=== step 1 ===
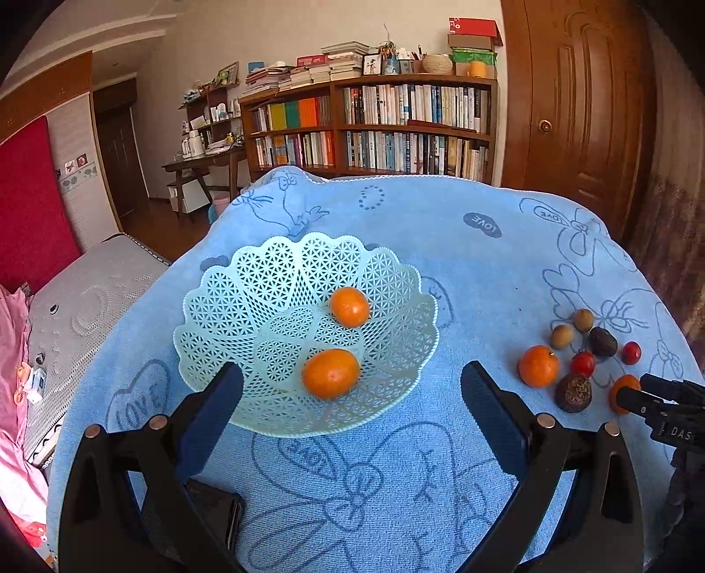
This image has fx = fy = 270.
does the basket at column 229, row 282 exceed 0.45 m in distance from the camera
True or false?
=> false
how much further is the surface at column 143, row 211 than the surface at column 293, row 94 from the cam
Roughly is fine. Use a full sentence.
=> The range offset of the surface at column 143, row 211 beyond the surface at column 293, row 94 is 1.97 m.
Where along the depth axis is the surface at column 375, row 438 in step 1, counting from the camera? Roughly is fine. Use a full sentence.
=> By my estimate, the surface at column 375, row 438 in step 1 is 0.18 m from the camera.
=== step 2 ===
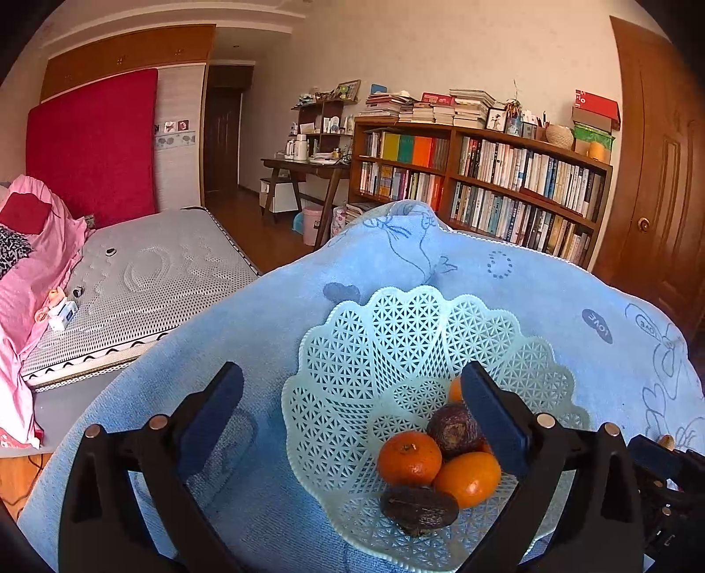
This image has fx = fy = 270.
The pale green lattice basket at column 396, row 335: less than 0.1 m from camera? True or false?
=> false
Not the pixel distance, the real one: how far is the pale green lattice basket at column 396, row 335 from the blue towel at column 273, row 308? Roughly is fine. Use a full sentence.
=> Going straight from the pale green lattice basket at column 396, row 335 to the blue towel at column 273, row 308 covers 0.10 m.
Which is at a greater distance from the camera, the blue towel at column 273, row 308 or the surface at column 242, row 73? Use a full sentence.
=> Between the blue towel at column 273, row 308 and the surface at column 242, row 73, the object deeper in the scene is the surface at column 242, row 73.
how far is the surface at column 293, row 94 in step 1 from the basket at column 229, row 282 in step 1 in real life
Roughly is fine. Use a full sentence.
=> In the real scene, the basket at column 229, row 282 in step 1 and the surface at column 293, row 94 in step 1 are separated by 1.60 m, point to point.
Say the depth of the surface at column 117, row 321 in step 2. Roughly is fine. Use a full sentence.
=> By my estimate, the surface at column 117, row 321 in step 2 is 0.69 m from the camera.
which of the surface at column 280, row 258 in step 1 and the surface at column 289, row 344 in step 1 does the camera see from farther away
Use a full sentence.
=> Out of the surface at column 280, row 258 in step 1 and the surface at column 289, row 344 in step 1, the one further from the camera is the surface at column 280, row 258 in step 1.
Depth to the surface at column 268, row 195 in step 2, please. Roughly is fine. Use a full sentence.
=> From where the picture was taken, the surface at column 268, row 195 in step 2 is about 2.80 m away.
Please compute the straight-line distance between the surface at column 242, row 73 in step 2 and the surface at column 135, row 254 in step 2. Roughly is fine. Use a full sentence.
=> The real-world distance between the surface at column 242, row 73 in step 2 and the surface at column 135, row 254 in step 2 is approximately 4.49 m.
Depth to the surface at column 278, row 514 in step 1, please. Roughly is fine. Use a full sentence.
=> The estimated depth of the surface at column 278, row 514 in step 1 from the camera is 0.13 m.
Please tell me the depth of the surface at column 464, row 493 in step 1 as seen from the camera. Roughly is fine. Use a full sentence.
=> The distance between the camera and the surface at column 464, row 493 in step 1 comes out to 0.13 m.
